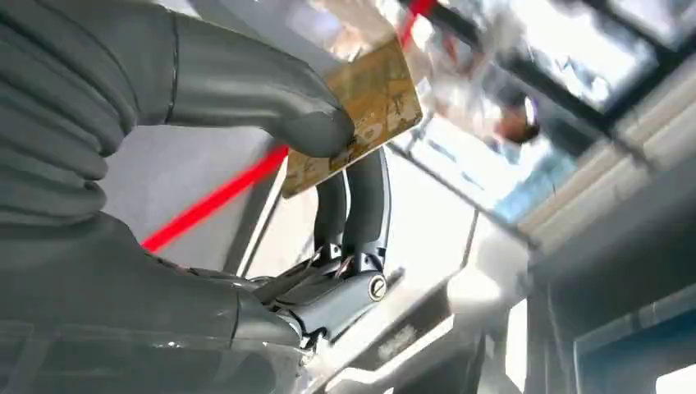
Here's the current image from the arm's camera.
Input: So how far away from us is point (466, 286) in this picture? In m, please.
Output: Approximately 3.40 m
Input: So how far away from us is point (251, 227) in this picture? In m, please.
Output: Approximately 3.97 m
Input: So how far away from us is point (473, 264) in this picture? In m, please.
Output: Approximately 3.45 m
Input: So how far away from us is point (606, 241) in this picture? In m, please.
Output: Approximately 3.03 m
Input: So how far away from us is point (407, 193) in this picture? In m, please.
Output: Approximately 3.80 m
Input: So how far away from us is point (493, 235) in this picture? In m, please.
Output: Approximately 3.93 m
